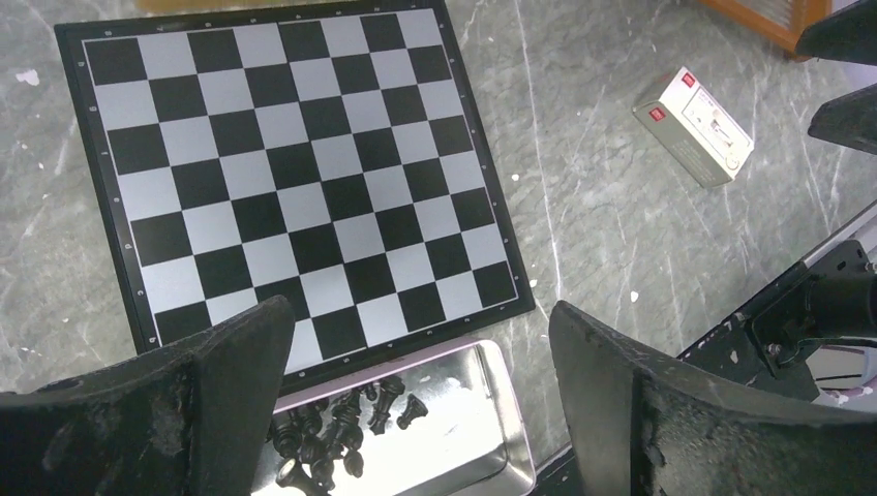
> Quick check: fingertips to the pawn at pixel (415, 408), along the approach axis, how far?
4.1 cm forward.
> How far is the board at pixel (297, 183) in front of your fingers, counting only the direction they point?
Looks like 16.2 cm.
> How far am I from the silver tray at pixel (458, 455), measured at the fingertips?
roughly 24.8 cm
> How far is the pawn at pixel (415, 408) laterally from where the fingertips are?
Best guess: 1.1 cm to the left.
> Determine whether the board is positioned to the right of the gripper in the frame. (Y/N)
N
